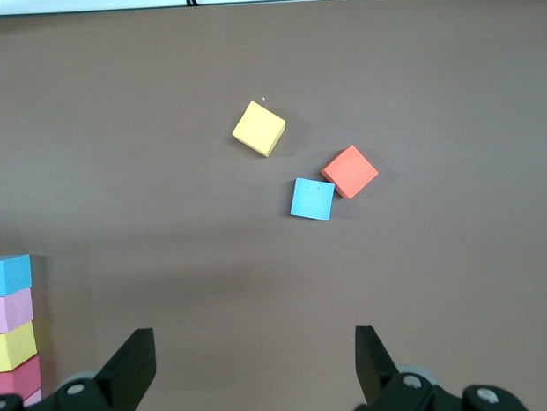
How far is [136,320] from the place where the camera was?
0.610m

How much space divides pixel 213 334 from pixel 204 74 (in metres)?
0.456

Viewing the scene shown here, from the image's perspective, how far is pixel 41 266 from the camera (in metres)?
0.612

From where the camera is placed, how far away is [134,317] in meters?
0.610

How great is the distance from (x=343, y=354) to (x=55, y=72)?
708 mm

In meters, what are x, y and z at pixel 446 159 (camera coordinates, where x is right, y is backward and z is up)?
(0.297, -0.579, 0.079)

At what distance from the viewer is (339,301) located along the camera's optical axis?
1.955ft

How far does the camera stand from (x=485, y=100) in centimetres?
57.2

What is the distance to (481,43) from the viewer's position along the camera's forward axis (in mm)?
568

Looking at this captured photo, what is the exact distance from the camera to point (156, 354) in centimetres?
61.1

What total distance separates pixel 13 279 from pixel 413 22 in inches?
31.63

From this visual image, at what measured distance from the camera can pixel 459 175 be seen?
0.579 metres

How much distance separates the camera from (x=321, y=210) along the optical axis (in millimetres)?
533

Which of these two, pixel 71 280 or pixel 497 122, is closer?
pixel 497 122

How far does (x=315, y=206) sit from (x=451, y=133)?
273mm

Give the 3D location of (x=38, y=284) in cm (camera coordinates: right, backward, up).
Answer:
(-42.5, -61.4, -14.2)

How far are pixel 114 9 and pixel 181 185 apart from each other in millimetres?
325

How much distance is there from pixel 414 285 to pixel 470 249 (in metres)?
0.116

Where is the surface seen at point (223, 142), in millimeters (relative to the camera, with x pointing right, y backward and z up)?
(-86, -591, 109)
